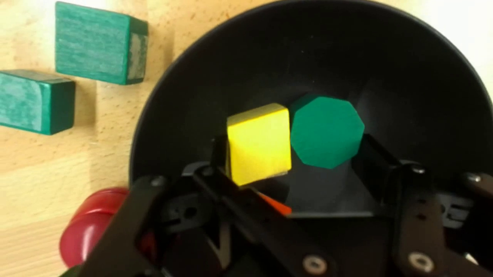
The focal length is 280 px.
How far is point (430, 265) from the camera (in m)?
0.067
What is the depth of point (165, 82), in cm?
11.9
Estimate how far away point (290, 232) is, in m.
0.077
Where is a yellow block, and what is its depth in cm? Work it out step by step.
Position in the image: (257, 126)
Endpoints: (257, 108), (261, 179)
Span in the image = sqrt((261 - 257)^2 + (179 - 108)^2) = 71 px
True span: about 4.1 cm
Distance = focal length * true span / span in the image = 280 * 4.1 / 71 = 16.2 cm
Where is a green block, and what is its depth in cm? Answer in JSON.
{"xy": [101, 35], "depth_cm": 15.1}
